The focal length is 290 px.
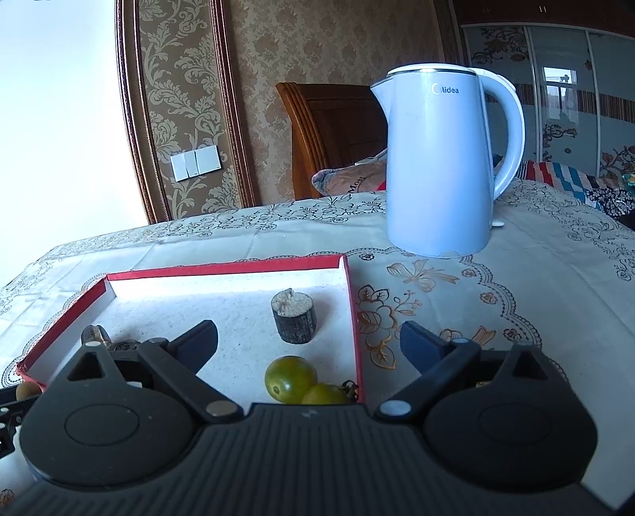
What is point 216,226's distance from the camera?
0.554 metres

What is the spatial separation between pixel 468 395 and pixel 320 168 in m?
1.193

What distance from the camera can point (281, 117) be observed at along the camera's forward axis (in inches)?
46.60

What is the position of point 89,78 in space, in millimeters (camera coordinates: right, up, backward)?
(-706, 555, -633)

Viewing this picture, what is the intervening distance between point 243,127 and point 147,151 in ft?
1.291

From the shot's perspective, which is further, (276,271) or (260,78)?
(260,78)

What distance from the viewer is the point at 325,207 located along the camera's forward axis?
1.856 ft

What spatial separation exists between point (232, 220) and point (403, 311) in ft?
1.338

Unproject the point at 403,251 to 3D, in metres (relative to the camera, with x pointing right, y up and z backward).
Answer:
(0.121, 0.000, -0.364)

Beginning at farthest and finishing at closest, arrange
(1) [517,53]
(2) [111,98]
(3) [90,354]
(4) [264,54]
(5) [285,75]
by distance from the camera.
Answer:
1. (1) [517,53]
2. (5) [285,75]
3. (4) [264,54]
4. (2) [111,98]
5. (3) [90,354]

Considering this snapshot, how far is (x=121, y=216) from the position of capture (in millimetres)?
841

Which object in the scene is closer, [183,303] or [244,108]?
[183,303]

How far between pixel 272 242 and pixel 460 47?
341.0 cm

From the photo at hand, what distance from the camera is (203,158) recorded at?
37.40 inches

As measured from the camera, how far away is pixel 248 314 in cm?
28.1

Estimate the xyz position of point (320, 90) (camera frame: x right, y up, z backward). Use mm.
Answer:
(57, 739, -1222)

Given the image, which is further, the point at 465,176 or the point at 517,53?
the point at 517,53

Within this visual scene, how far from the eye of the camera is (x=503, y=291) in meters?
0.251

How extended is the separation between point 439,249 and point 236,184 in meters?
0.885

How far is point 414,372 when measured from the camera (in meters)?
0.193

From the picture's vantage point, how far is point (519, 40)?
198.8 centimetres

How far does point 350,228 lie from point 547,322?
1.035 ft

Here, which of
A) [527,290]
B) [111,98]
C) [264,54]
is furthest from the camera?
[264,54]
